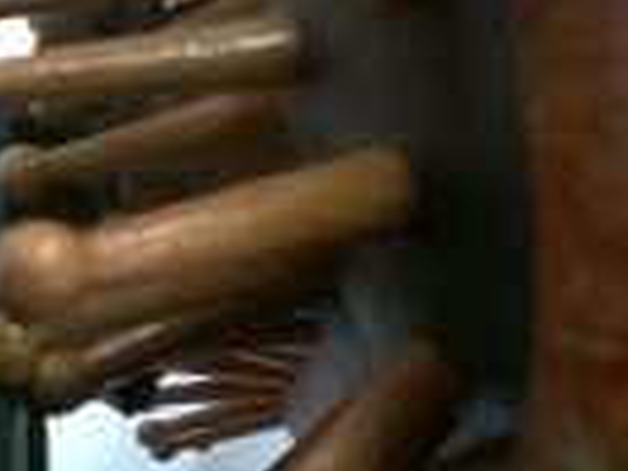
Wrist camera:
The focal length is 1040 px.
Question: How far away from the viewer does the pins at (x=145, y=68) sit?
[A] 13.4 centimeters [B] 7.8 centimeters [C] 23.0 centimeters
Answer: B

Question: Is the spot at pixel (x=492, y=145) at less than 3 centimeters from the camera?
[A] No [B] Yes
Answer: A

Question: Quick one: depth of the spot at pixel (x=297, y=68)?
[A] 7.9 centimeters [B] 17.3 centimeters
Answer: A

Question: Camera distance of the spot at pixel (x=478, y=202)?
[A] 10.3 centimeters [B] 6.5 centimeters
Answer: B

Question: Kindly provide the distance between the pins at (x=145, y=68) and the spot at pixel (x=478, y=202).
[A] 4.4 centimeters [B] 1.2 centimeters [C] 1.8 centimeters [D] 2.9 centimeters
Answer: D

